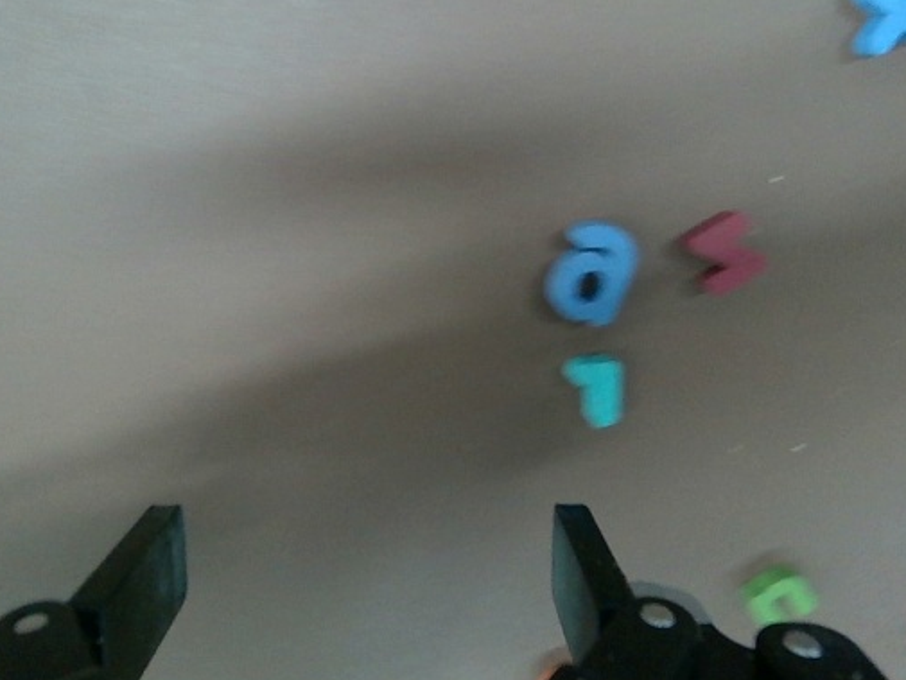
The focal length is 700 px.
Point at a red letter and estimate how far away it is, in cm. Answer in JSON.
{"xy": [725, 250], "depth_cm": 23.6}
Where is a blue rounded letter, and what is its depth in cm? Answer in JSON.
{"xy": [594, 273], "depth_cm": 23.5}
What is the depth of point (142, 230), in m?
0.216
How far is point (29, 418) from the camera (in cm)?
22.6
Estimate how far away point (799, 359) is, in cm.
26.0
